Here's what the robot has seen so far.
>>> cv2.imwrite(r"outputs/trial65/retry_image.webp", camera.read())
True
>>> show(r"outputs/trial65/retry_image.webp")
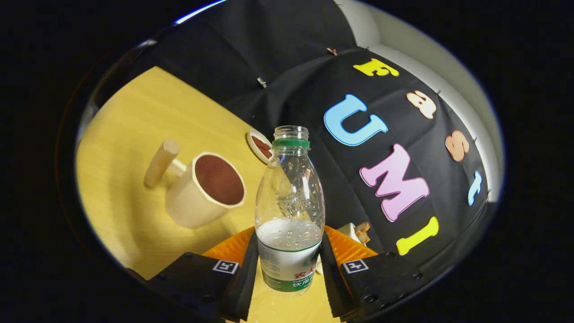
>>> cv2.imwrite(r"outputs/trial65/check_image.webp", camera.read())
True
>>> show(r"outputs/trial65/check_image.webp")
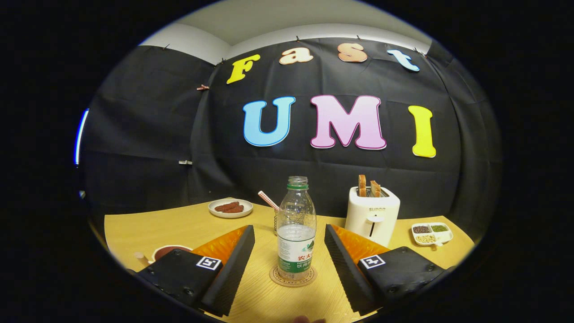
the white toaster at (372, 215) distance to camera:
10 inches.
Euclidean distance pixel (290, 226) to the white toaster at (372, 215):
7 inches.
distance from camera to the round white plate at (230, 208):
22 inches.
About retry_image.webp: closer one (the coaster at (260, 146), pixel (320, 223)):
Pixel (320, 223).
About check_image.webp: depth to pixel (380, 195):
13 inches.
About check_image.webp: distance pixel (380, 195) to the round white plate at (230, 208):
22 inches.
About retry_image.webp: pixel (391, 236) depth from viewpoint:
21 inches.
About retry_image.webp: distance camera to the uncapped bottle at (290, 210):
4 inches.
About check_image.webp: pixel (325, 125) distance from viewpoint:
26 inches.
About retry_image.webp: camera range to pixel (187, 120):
13 inches.
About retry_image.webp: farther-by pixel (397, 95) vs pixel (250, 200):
13 inches.
